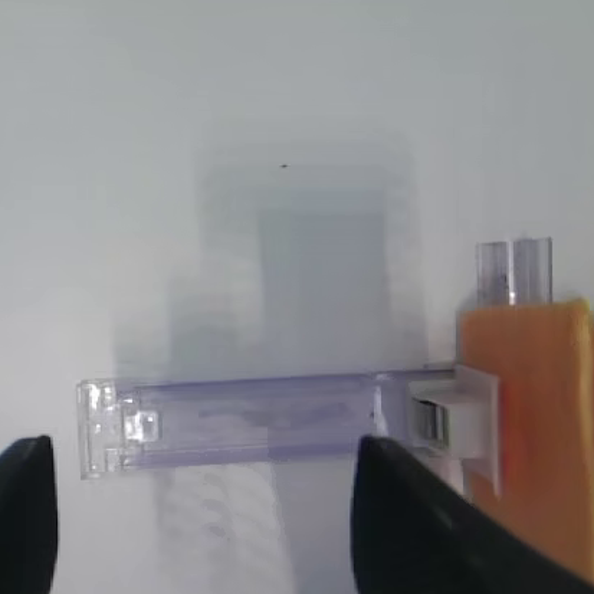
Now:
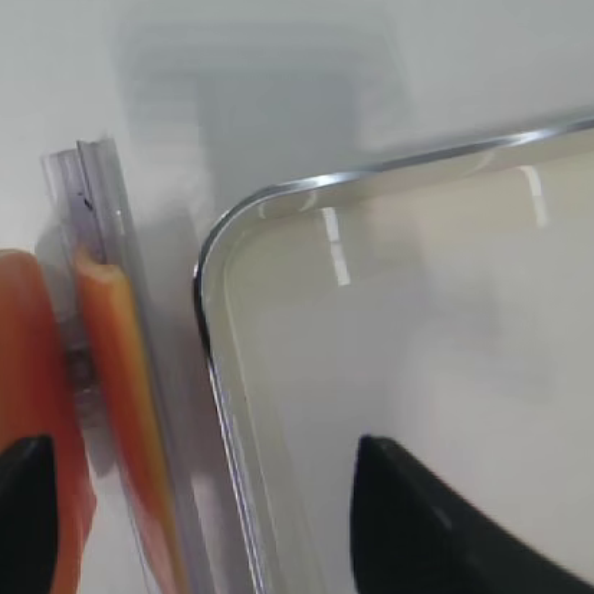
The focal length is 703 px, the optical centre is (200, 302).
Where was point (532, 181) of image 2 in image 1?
out of view
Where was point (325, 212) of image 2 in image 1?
out of view
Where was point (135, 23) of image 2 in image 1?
[566, 158]
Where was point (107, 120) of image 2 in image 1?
[531, 223]
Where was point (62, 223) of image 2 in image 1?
[483, 294]
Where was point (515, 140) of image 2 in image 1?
out of view
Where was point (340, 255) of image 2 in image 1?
out of view
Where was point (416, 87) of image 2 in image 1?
out of view
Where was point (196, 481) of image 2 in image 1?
hidden
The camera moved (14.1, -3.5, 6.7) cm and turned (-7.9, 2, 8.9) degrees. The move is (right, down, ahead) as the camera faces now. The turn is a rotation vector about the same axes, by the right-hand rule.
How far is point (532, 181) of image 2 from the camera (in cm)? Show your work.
Same point in image 1: out of view, so can't triangulate
Estimated depth ≈ 22.5 cm
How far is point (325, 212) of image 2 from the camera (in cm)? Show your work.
Same point in image 1: out of view, so can't triangulate
Estimated depth ≈ 22.3 cm
